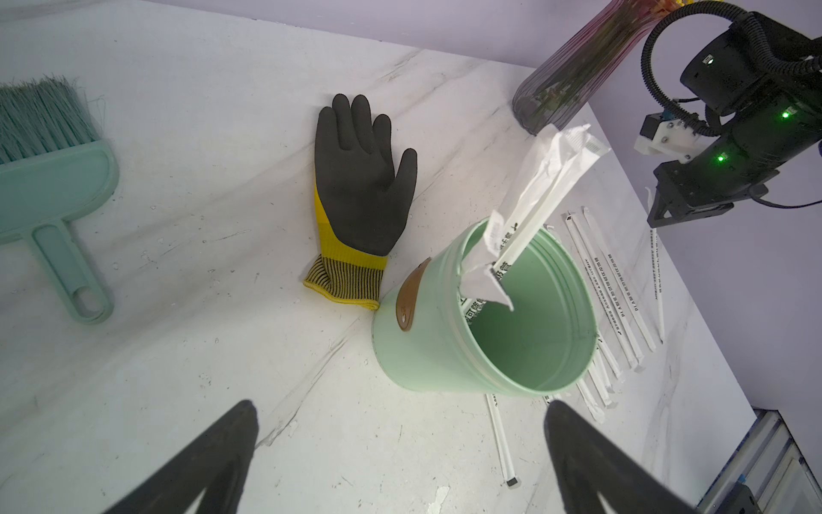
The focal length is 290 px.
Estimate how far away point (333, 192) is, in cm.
29.9
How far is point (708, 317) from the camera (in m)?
0.575
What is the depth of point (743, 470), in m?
0.434
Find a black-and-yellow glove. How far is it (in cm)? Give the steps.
Position in the image: (364, 198)
Endpoints: (353, 304), (369, 109)
Size in the image = √((369 - 353)² + (304 - 109)²) = 196 px
True size ≈ 22.3 cm
Distance from the camera = focal length × true size / size in the image = 290 × 22.3 / 196 = 33.0 cm
